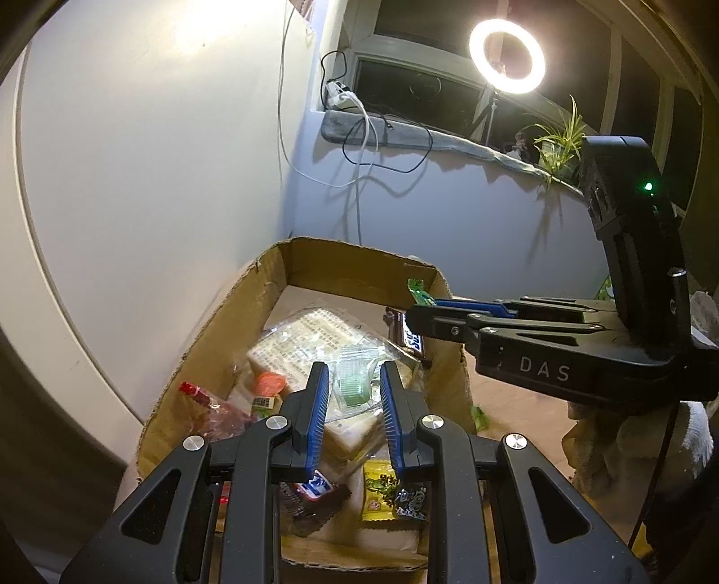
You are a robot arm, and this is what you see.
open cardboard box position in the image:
(360, 256)
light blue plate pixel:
can't see any light blue plate
